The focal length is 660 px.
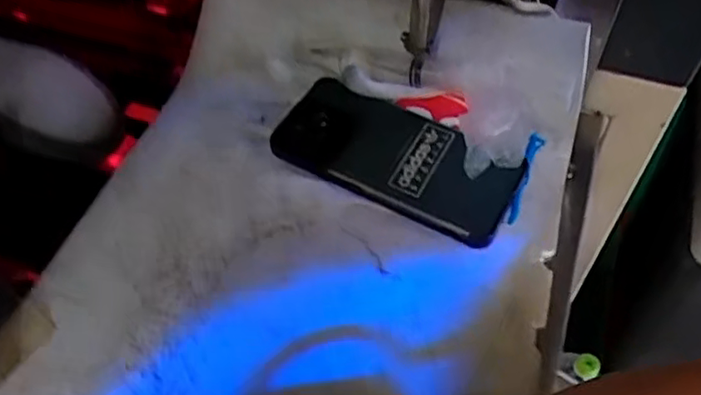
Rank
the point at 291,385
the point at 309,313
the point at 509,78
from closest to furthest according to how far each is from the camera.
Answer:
1. the point at 291,385
2. the point at 309,313
3. the point at 509,78

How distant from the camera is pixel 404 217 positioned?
16.91 inches

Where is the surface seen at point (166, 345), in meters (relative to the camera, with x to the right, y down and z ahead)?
(-0.104, 0.084, 0.374)

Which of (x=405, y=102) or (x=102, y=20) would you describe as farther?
(x=102, y=20)

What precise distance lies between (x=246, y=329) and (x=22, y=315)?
0.128 meters

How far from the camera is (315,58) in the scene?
0.505 m

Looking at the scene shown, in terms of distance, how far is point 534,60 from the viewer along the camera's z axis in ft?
1.439

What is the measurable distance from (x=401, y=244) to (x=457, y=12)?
0.168m

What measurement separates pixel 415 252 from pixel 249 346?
119 millimetres

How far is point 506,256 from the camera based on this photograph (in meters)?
0.419

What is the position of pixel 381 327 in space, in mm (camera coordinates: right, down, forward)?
(18, 75, 384)

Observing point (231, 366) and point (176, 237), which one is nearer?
point (231, 366)

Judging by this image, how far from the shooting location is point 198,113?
467mm

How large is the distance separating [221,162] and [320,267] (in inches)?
4.05

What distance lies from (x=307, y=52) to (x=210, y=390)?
26.5 centimetres

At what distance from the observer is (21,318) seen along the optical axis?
37.7 cm

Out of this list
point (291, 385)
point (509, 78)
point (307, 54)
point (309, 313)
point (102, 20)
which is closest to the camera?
point (291, 385)

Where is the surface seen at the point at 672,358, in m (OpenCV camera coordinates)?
(0.437, 0.219, 0.895)

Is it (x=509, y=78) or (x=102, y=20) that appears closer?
(x=509, y=78)

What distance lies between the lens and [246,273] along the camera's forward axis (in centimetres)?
40.9

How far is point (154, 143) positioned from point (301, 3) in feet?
0.525

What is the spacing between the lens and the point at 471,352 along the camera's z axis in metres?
0.375

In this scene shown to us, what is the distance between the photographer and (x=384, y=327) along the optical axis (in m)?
0.384
